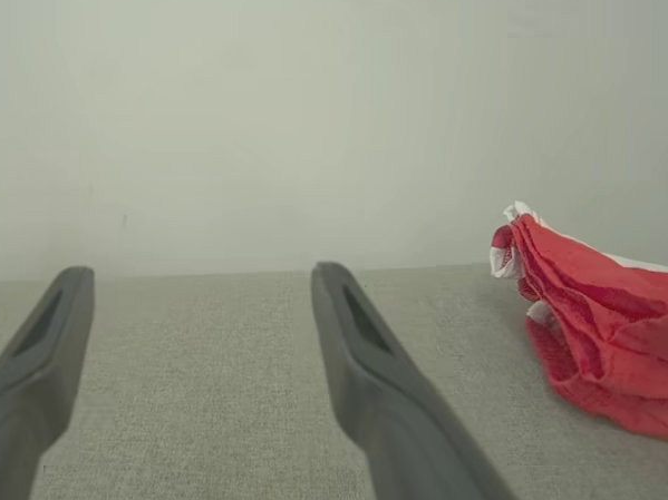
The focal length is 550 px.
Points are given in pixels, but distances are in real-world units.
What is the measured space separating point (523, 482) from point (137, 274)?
46.2 centimetres

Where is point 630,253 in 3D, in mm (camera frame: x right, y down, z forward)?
(307, 4, 637)

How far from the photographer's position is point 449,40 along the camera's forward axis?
537 mm

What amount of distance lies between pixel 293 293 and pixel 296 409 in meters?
0.134

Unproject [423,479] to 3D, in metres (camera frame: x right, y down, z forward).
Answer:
(0.011, 0.029, 0.070)

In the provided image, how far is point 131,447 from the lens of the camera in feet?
0.825

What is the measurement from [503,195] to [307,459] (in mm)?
418

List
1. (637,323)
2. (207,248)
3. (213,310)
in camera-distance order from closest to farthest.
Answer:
(637,323)
(213,310)
(207,248)

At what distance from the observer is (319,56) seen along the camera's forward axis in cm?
52.9

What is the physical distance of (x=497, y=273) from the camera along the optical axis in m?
0.375

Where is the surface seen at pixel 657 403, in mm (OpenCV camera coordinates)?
(150, 73, 283)

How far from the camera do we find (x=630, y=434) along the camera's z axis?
29.0cm

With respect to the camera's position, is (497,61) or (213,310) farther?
(497,61)

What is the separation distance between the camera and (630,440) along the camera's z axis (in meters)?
0.287

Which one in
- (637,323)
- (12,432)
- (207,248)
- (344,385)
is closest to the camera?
(12,432)

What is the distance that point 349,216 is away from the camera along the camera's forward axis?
59.3cm

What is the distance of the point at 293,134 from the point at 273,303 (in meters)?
0.223

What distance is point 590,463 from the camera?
27.1 cm

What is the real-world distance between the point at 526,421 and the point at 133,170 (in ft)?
1.429

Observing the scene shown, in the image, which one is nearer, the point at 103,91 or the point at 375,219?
the point at 103,91

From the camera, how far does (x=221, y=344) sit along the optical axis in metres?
0.339

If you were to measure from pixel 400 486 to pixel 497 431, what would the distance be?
0.232 m

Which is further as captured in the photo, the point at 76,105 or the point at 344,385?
the point at 76,105
